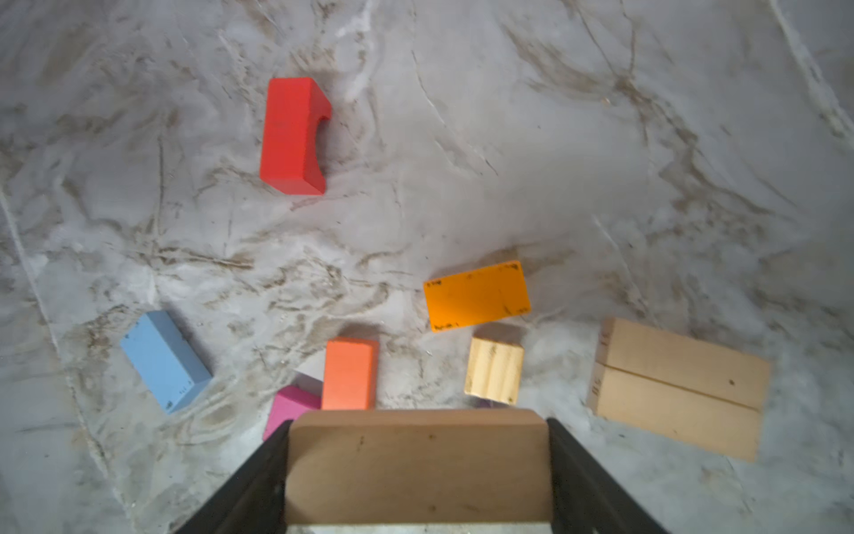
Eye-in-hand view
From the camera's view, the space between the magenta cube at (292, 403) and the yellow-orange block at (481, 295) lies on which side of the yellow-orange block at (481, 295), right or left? left
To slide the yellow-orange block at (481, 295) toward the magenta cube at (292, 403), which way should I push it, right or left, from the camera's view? left
